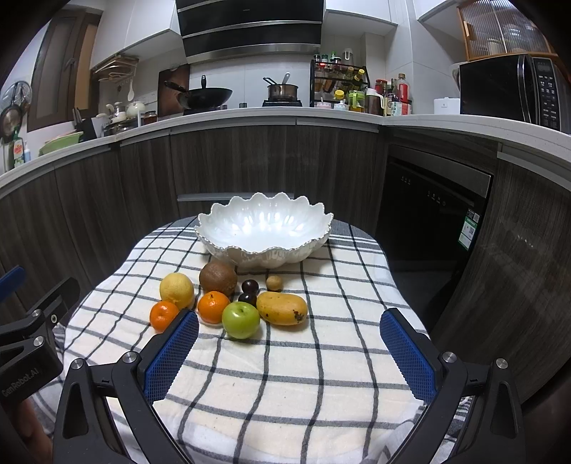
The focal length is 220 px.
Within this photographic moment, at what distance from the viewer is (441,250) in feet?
1.602

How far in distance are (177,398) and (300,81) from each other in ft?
5.223

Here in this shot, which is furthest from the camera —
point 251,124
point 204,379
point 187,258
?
point 251,124

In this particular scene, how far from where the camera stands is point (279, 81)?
3.774 ft

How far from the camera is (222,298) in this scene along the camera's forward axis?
0.285m

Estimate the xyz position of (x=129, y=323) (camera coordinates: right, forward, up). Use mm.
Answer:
(-247, 259, -120)

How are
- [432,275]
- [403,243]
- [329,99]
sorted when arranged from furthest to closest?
[329,99], [403,243], [432,275]

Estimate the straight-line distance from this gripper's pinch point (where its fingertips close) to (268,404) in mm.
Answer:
142

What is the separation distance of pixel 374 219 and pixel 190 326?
104.2 cm

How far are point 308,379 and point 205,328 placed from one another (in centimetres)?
15.4

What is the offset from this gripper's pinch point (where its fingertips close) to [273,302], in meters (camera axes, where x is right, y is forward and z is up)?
(-0.022, 0.156, -0.039)

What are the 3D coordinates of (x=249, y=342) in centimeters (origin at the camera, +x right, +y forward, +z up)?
(-5.1, 25.9, -12.4)

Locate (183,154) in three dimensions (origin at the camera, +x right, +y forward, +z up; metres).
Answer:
(-0.494, 0.886, 0.430)

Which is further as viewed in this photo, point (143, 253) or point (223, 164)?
point (223, 164)

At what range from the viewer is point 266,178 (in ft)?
3.101

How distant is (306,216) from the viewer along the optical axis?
0.526 metres

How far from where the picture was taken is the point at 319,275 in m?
0.392

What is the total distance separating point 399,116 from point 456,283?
57.8 centimetres

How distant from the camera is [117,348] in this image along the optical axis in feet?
0.701

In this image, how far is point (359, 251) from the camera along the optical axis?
46.1 centimetres

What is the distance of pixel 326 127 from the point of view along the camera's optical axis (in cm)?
81.8

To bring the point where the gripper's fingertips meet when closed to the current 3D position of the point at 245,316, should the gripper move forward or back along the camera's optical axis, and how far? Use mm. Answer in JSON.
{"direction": "forward", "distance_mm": 121}

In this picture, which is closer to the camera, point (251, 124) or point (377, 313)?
point (377, 313)

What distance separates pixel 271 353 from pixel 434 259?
523mm

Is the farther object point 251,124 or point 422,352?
point 251,124

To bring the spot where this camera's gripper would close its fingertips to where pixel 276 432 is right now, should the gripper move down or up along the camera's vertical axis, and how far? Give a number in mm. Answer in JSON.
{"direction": "down", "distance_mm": 145}

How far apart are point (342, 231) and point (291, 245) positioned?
14.9cm
